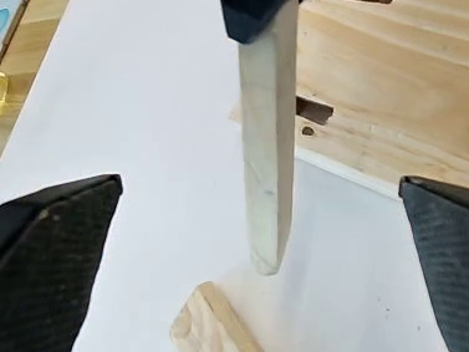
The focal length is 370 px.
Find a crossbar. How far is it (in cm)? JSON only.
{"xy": [266, 147], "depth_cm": 11.2}
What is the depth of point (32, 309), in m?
0.060
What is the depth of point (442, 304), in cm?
7.8
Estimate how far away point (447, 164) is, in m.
0.189
